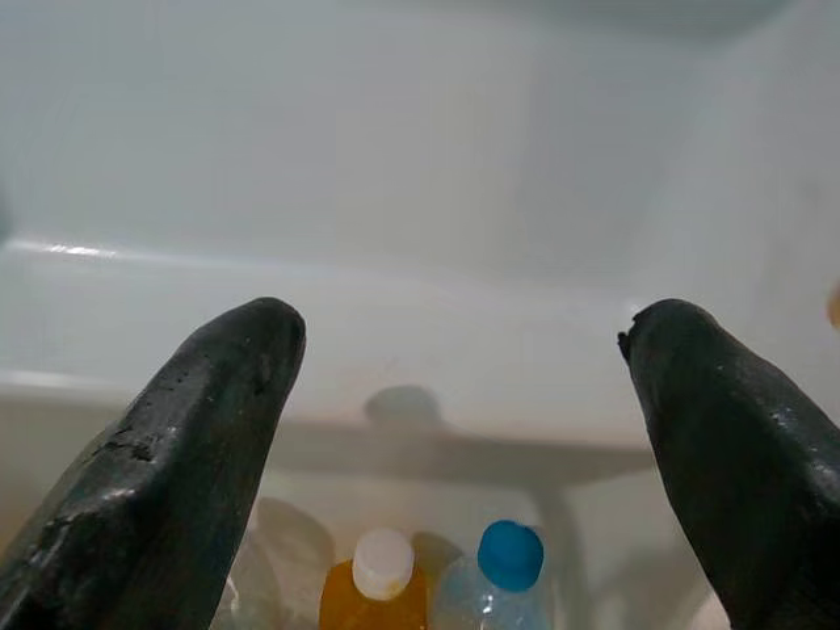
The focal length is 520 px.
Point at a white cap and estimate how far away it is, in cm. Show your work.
Position in the image: (383, 561)
Edges: (377, 598), (389, 529)
Size in the image = √((389 - 377)² + (598 - 529)²) = 70 px
True size ≈ 3.5 cm
Distance = focal length × true size / size in the image = 520 × 3.5 / 70 = 26.0 cm
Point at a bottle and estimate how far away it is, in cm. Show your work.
Position in the image: (374, 591)
Edges: (327, 579), (424, 579)
Size in the image = 424 - 327 = 97 px
True size ≈ 5.2 cm
Distance = focal length × true size / size in the image = 520 × 5.2 / 97 = 27.9 cm
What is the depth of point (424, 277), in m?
0.19
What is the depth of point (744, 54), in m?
0.15
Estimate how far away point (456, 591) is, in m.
0.27
